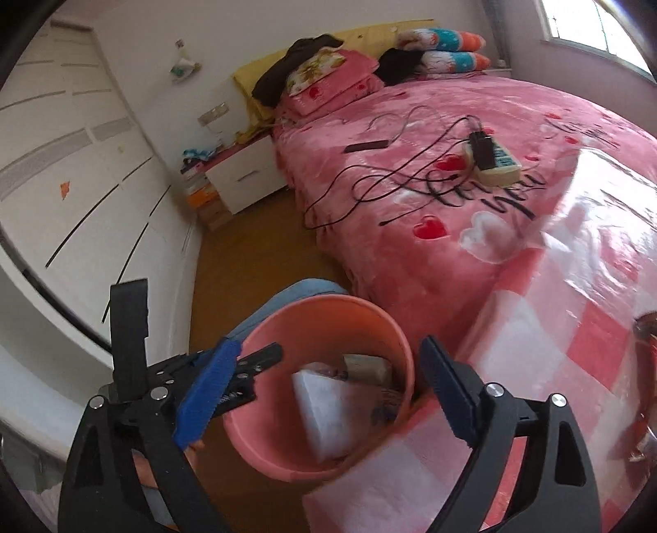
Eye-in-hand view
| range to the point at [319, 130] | 102.2 centimeters |
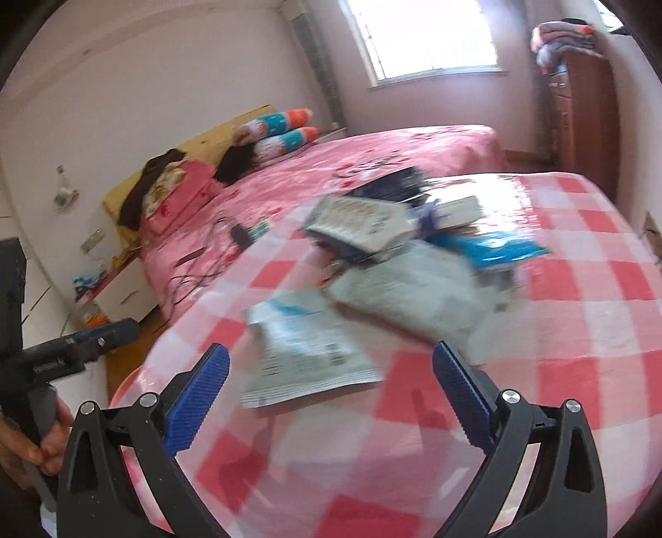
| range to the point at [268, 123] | 178.3 centimeters |
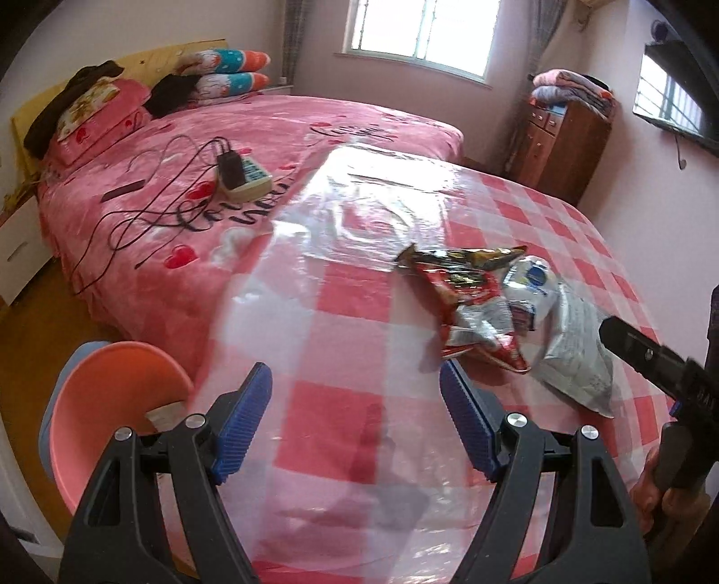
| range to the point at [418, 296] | 22.2 centimeters |
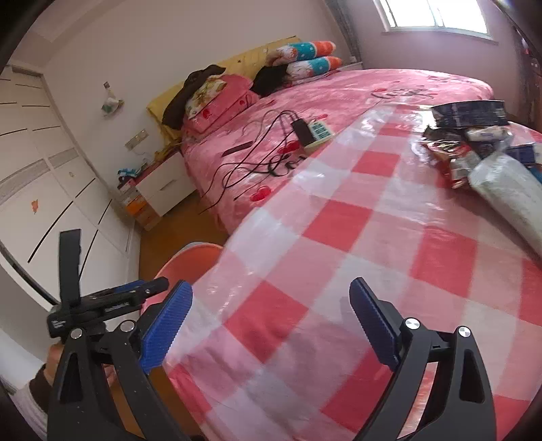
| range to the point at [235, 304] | 17.5 centimeters |
